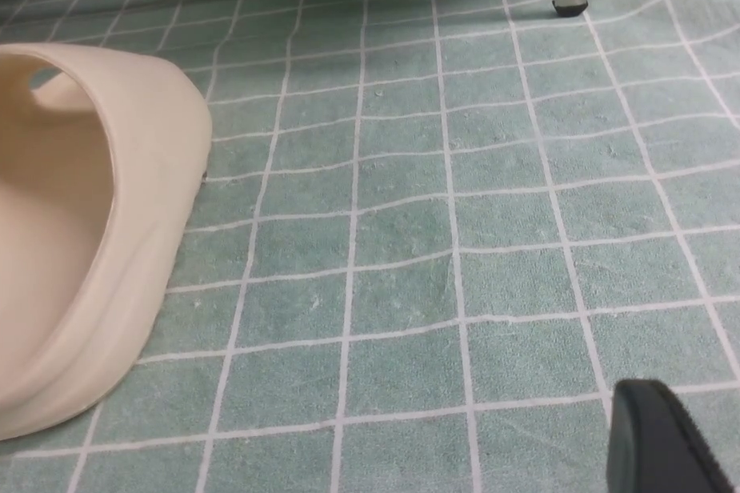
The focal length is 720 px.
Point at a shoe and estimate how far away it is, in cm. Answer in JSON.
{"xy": [72, 157], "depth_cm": 35.1}
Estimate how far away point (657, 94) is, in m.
0.378
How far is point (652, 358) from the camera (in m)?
0.265
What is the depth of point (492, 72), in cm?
42.3
